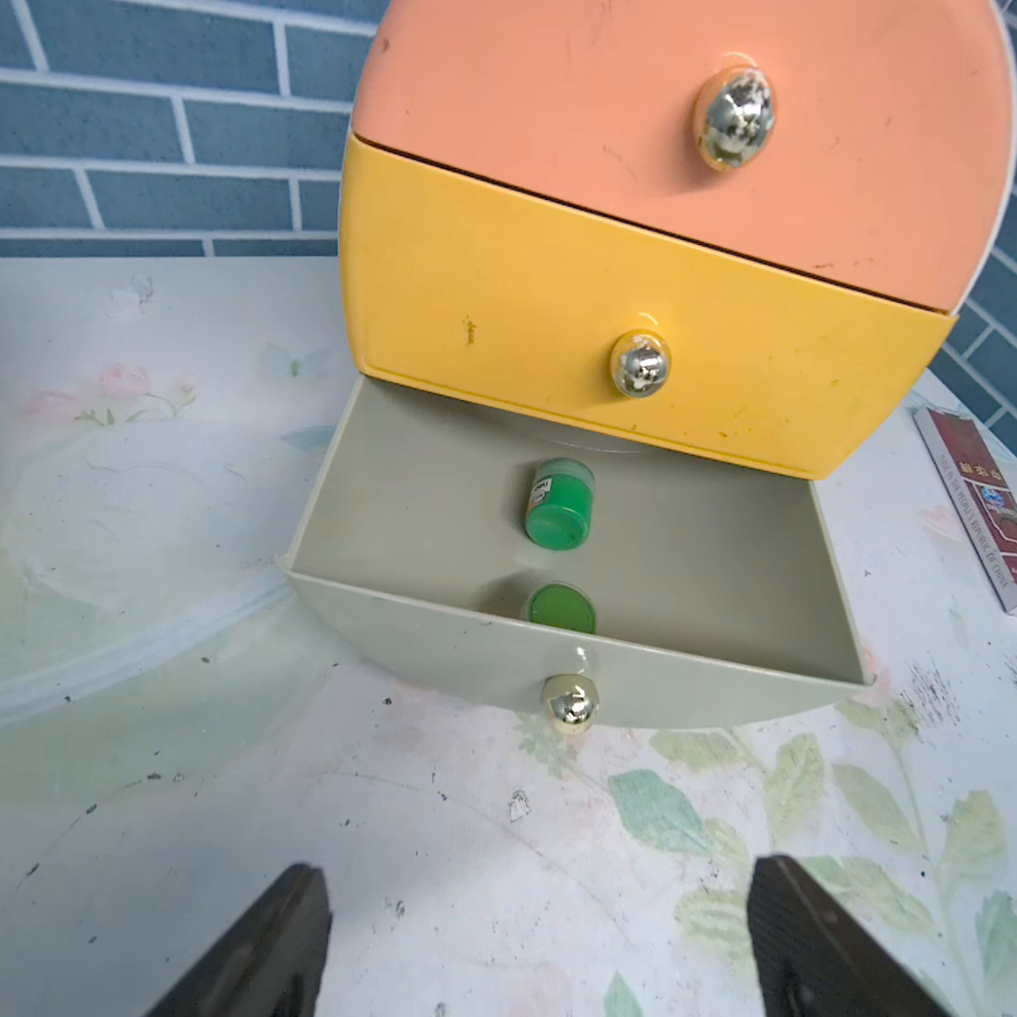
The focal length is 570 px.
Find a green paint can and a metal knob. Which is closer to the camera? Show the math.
Green paint can: at (561, 489), depth ≈ 29.1 cm
Metal knob: at (640, 358), depth ≈ 20.8 cm
Comparison: 20.8 < 29.1
Answer: metal knob
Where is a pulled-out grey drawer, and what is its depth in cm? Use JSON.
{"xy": [703, 566], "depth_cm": 30.3}
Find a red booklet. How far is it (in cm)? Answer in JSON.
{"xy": [1013, 556], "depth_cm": 41.9}
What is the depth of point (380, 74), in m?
0.17
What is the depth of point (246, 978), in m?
0.07
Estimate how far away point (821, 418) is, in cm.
23.9
